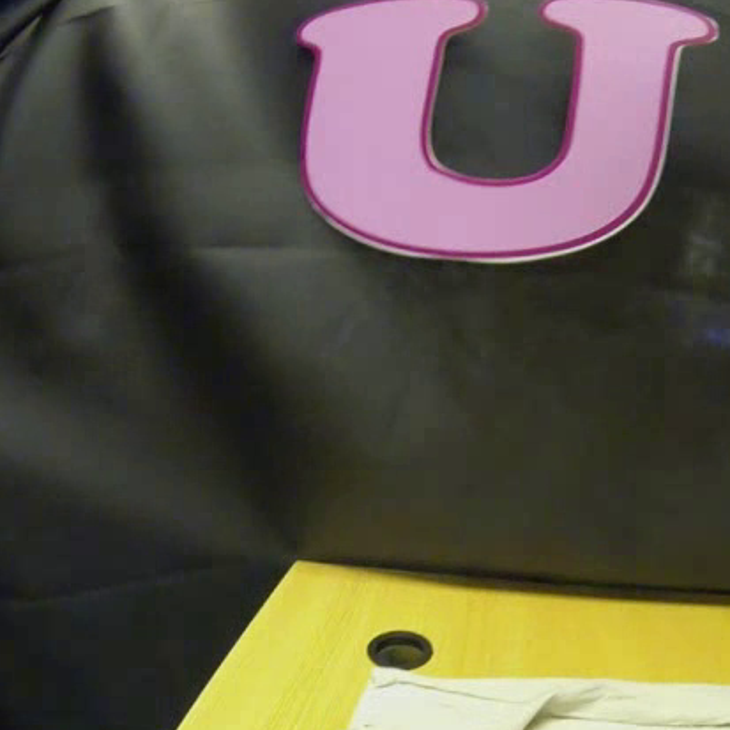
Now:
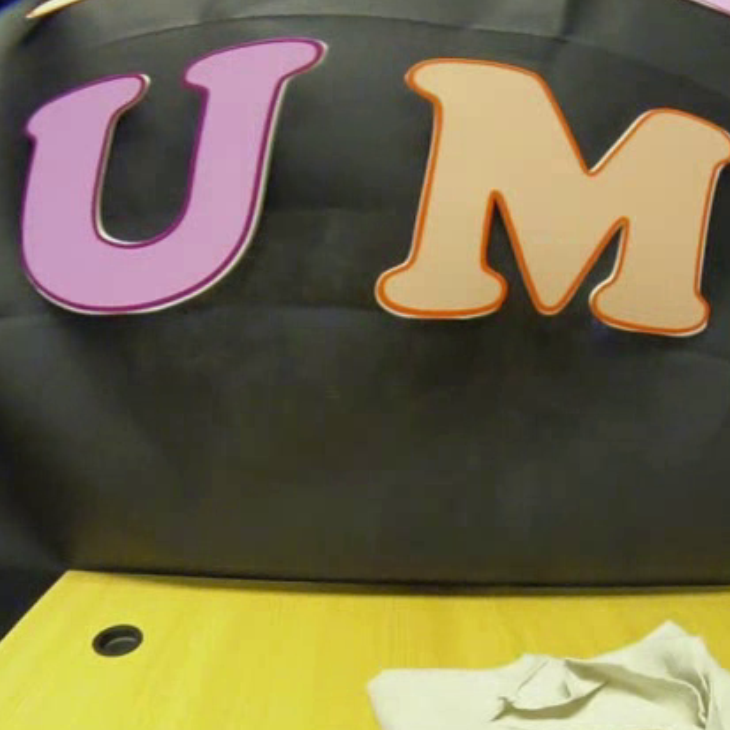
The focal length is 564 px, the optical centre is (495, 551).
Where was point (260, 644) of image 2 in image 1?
[575, 650]
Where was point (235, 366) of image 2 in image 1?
[588, 341]
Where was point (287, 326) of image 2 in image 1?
[649, 305]
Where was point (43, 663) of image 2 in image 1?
[310, 673]
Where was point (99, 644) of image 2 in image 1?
[374, 652]
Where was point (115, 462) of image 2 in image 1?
[408, 436]
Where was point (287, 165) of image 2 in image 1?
[649, 135]
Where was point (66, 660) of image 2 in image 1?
[339, 670]
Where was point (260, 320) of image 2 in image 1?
[620, 295]
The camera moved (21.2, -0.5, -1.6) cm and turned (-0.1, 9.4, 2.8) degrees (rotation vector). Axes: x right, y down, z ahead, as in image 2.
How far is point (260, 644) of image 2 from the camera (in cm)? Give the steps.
In image 1: (575, 650)
Lens distortion: too large to triangulate
Estimated depth ≈ 48.3 cm
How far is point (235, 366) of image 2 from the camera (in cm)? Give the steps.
In image 1: (588, 341)
Lens distortion: too large to triangulate
Estimated depth ≈ 41.3 cm
